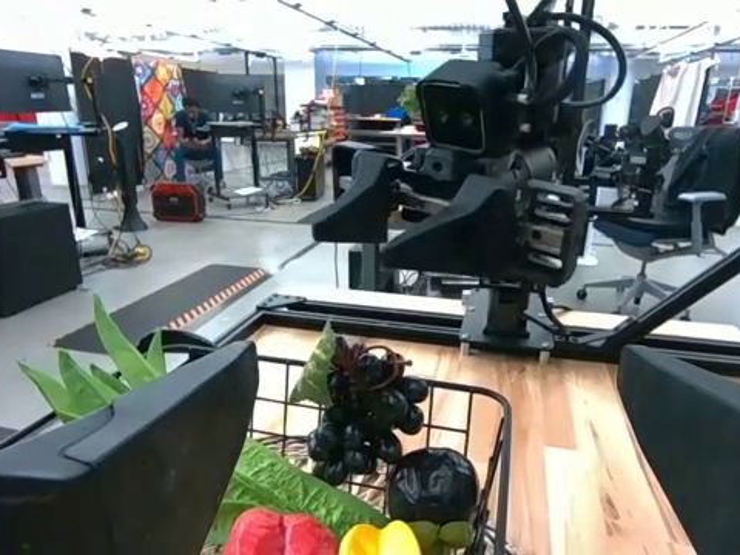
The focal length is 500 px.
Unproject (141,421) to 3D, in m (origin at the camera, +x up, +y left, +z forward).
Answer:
(-0.020, 0.032, 0.071)

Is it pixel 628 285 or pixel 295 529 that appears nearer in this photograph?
pixel 295 529

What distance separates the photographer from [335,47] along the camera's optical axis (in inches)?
204.80

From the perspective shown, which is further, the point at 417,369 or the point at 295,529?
the point at 417,369

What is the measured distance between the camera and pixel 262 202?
5.702 metres

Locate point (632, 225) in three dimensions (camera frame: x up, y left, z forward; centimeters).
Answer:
(28.5, -144.9, 265.4)

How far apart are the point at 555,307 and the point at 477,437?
13.38 inches

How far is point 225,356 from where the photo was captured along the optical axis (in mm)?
96

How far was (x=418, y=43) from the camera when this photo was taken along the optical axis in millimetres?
5013

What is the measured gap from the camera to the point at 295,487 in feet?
1.125

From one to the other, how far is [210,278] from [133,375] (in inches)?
129.99

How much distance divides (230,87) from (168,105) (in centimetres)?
63.9

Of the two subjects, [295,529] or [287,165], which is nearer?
[295,529]

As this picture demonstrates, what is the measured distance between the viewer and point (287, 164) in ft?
18.647

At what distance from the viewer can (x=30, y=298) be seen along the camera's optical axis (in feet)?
10.168

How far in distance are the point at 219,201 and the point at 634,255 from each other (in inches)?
172.31

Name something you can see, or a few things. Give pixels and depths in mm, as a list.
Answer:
- grapes [363, 407]: 332 mm

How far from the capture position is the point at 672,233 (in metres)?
2.594
